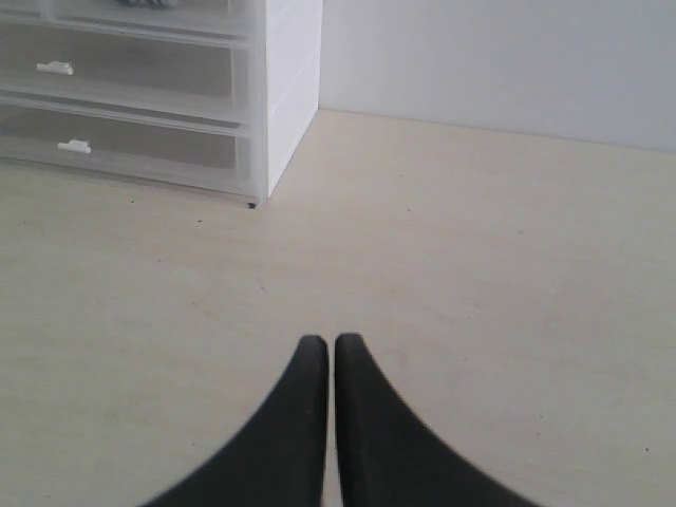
1. Less than 0.5 meters between the lens and the point at (623, 150)?
Options: Yes | No
No
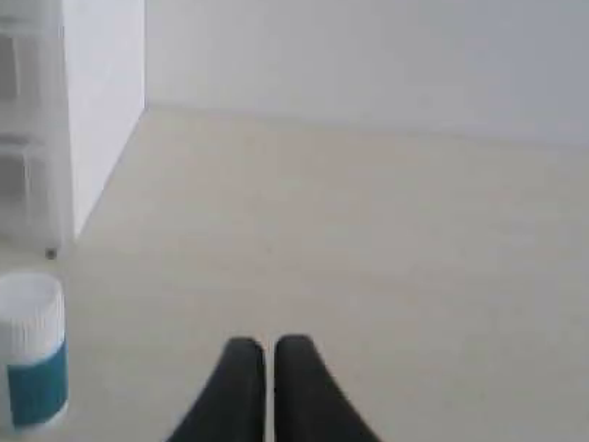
2. Less than 1 meter between the lens and the point at (451, 44)?
Options: No | Yes
Yes
